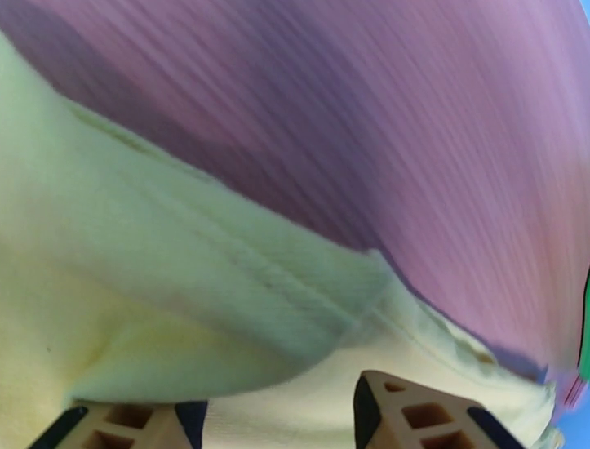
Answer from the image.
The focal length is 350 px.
If I'm looking through this camera, how far away is the point at (499, 26)? 12.4 cm
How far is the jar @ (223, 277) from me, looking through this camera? I can't tell, because I don't see any jar.
The yellow cloth @ (179, 295) is how far from the camera? 8.1 cm
